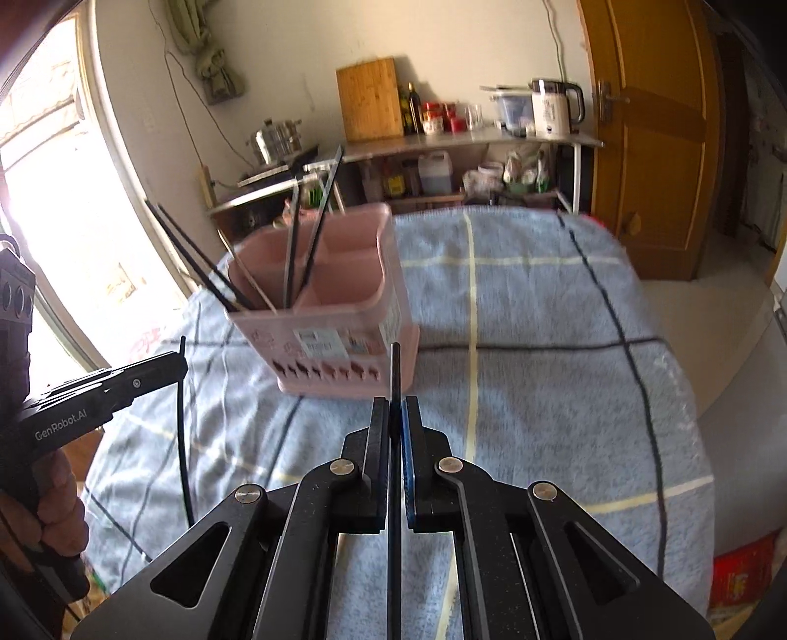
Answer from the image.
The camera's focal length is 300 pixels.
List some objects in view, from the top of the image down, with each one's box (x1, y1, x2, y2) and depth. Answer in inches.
wooden cutting board: [336, 58, 403, 142], 45.2 in
white electric kettle: [529, 79, 585, 138], 30.3 in
dark glass bottle: [408, 82, 424, 134], 45.0 in
clear plastic container: [492, 91, 535, 134], 37.1 in
stainless steel pot: [251, 120, 302, 165], 45.6 in
clear plastic container: [418, 151, 453, 195], 51.7 in
clear plastic container: [361, 160, 385, 203], 55.4 in
pink plastic utensil holder: [228, 204, 420, 399], 9.1 in

